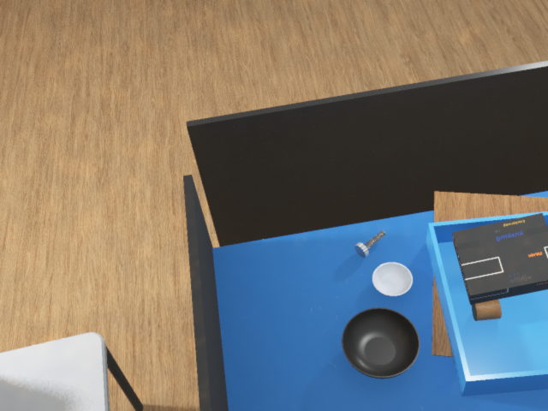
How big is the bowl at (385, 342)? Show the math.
Real size ≈ 16.8 cm
Edge pixels: (342, 342), (419, 342)
Size in the image = 419 - 342 = 77 px
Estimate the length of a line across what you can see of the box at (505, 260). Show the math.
Real size ≈ 16.2 cm
Edge pixels: (497, 223), (513, 296)
Size in the image = sqrt((513 - 497)^2 + (296 - 223)^2) = 75 px
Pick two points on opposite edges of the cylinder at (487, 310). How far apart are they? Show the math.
Real size ≈ 6.0 cm
Edge pixels: (472, 314), (500, 308)
Size in the image = sqrt((500 - 472)^2 + (314 - 308)^2) = 29 px
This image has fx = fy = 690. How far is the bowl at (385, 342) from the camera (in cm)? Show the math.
Distance from the camera = focal length * real size / size in the image = 690 * 16.8 / 77 = 150.5 cm
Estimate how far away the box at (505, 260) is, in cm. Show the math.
Distance from the camera = focal length * real size / size in the image = 690 * 16.2 / 75 = 149.0 cm
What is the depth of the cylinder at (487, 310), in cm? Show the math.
Distance from the camera = focal length * real size / size in the image = 690 * 6.0 / 29 = 142.8 cm
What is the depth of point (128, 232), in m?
2.633
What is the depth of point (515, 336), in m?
1.512
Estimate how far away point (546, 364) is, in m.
1.464
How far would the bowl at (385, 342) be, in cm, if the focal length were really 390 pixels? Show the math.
Distance from the camera = focal length * real size / size in the image = 390 * 16.8 / 77 = 85.1 cm
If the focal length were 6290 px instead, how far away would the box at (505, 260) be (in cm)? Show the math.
Distance from the camera = focal length * real size / size in the image = 6290 * 16.2 / 75 = 1358.6 cm
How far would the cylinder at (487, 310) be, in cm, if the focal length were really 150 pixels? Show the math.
Distance from the camera = focal length * real size / size in the image = 150 * 6.0 / 29 = 31.0 cm
